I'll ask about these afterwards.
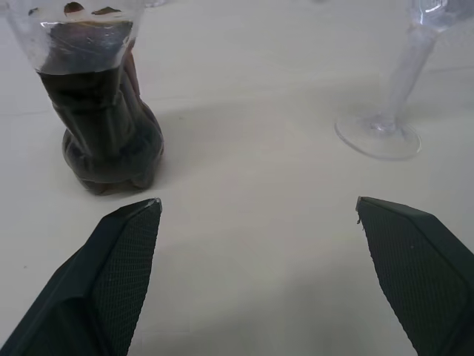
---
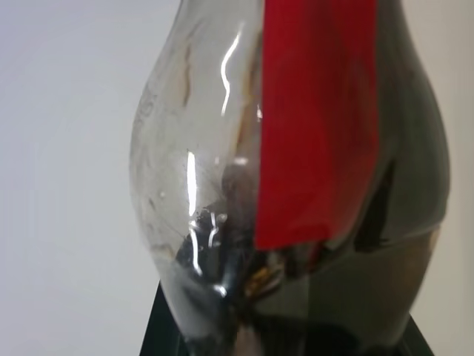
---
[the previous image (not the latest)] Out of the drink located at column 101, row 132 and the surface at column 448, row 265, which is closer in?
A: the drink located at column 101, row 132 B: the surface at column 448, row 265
B

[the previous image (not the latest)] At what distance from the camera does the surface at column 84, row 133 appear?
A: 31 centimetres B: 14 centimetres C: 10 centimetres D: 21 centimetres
B

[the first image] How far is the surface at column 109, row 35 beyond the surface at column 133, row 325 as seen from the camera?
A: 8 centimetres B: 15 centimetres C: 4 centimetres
C

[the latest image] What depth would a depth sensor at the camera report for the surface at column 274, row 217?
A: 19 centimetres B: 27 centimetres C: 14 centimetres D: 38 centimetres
C

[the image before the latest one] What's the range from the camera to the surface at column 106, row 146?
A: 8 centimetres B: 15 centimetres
B

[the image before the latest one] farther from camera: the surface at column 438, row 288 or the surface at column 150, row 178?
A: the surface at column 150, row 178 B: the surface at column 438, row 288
A

